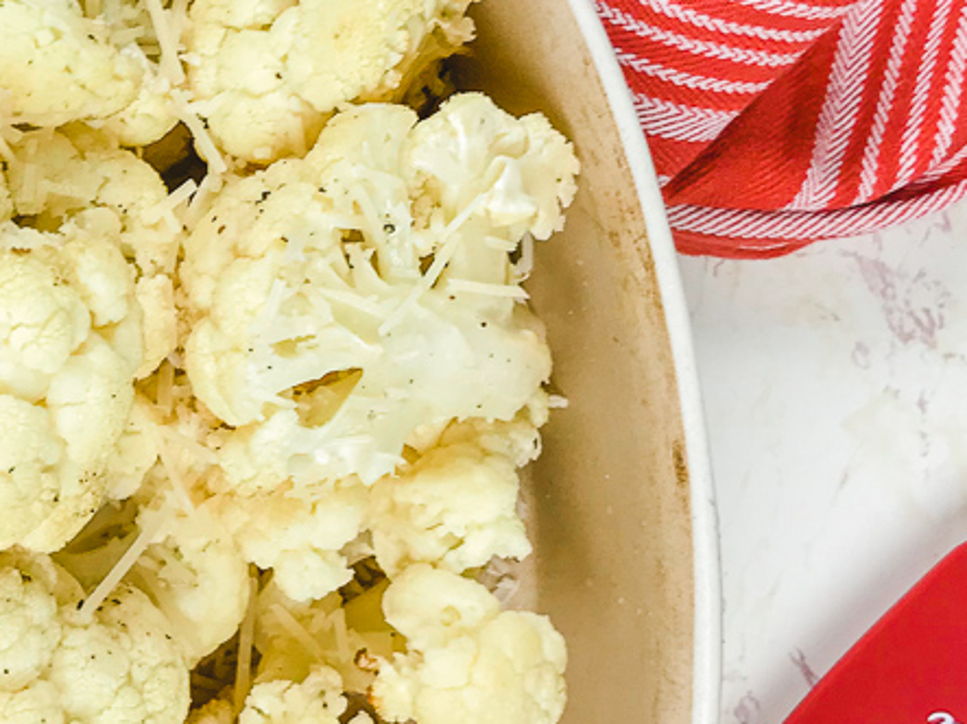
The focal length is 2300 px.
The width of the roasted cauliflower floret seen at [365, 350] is 5.5 cm.
